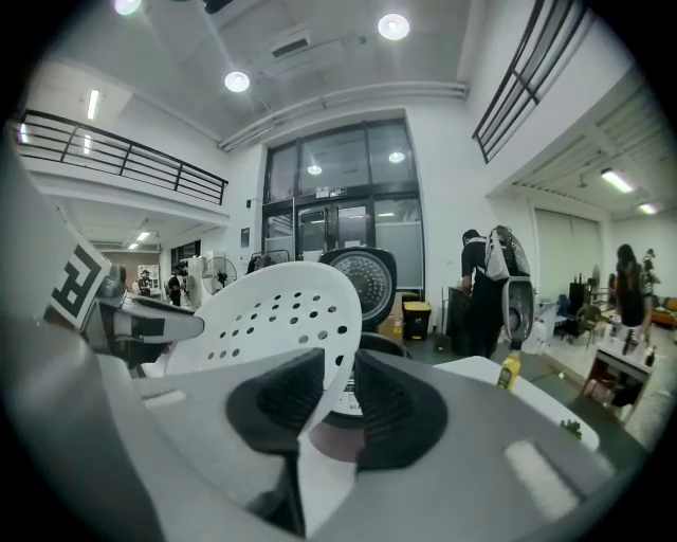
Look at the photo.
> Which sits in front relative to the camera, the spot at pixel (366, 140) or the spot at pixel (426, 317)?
The spot at pixel (426, 317)
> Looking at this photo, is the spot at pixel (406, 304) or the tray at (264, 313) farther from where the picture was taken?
The spot at pixel (406, 304)
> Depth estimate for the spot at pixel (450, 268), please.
2.31 m
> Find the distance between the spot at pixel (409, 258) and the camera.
2.77 m
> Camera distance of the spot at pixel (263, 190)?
3.48 m
